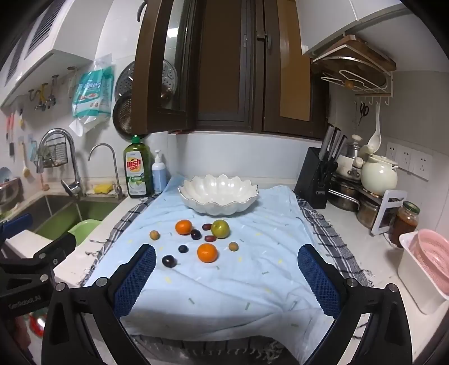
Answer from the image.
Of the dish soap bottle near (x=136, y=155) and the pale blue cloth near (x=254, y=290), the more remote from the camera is the dish soap bottle.
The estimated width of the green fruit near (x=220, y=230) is 4.8 centimeters.
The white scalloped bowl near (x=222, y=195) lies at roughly 68.7 centimeters from the camera.
